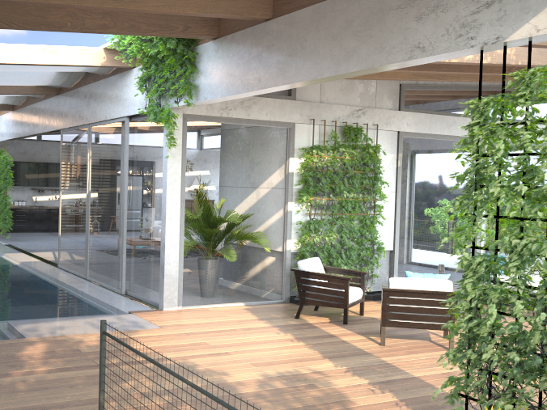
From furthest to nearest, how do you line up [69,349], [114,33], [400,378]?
[114,33], [69,349], [400,378]

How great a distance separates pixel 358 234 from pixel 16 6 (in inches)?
239

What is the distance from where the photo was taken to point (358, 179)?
1107 centimetres

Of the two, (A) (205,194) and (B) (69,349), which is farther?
(A) (205,194)

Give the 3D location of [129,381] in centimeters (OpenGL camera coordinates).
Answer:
(-123, -152, -609)

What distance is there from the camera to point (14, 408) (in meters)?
5.21

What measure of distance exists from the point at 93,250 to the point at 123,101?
277 cm

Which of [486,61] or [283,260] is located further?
[283,260]

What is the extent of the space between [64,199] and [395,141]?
6.40 m

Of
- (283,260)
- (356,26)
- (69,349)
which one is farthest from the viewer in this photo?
(283,260)

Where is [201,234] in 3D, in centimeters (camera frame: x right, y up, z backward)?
(-100, -41, -985)

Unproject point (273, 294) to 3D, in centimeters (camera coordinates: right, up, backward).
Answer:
(0, -132, -1053)

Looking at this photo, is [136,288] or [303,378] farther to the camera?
[136,288]

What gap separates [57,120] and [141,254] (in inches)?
196

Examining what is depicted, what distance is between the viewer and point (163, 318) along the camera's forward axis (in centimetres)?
901

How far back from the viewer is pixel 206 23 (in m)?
8.24

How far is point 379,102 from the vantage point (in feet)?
37.5

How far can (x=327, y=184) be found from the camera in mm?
10694

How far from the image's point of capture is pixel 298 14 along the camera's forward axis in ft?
22.6

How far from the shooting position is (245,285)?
10.3m

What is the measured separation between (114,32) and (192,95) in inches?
53.3

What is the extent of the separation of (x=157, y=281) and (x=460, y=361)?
5.64m

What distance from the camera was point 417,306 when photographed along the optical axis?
7920 mm
